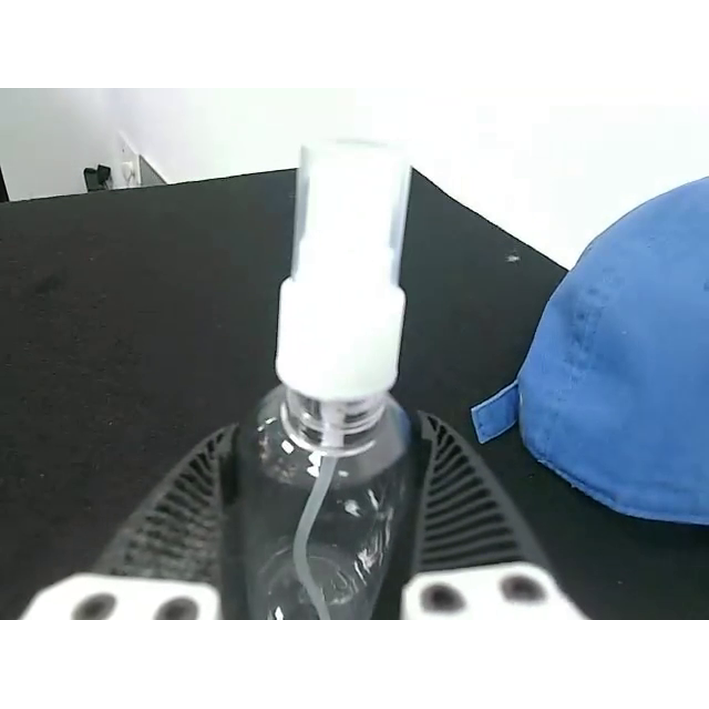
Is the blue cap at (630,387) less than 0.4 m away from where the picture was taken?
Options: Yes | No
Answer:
Yes
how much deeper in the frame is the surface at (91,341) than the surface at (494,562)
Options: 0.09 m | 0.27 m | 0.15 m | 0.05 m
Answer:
0.15 m
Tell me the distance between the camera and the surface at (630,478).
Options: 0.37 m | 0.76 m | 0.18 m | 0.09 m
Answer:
0.18 m
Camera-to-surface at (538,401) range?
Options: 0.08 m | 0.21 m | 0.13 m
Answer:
0.21 m
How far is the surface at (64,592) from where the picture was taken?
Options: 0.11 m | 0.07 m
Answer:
0.07 m
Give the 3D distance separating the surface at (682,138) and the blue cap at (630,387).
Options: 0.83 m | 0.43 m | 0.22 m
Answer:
0.22 m
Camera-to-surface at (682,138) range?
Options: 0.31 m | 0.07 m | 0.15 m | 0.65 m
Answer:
0.31 m
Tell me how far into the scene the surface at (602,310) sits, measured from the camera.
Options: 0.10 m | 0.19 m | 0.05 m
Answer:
0.19 m
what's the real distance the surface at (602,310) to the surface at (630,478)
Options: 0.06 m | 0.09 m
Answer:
0.06 m
